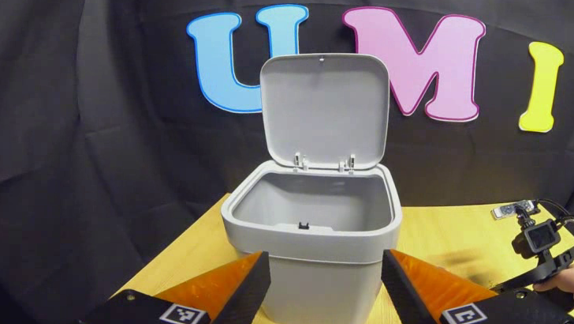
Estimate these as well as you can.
pixel column 438, row 322 depth estimate: 2.4 in
depth reading for pixel column 259, row 230: 9.8 in
Euclidean distance pixel column 210, row 43 to pixel column 259, row 230: 22.8 in
lens-to-pixel column 274, row 11 distance: 20.4 in
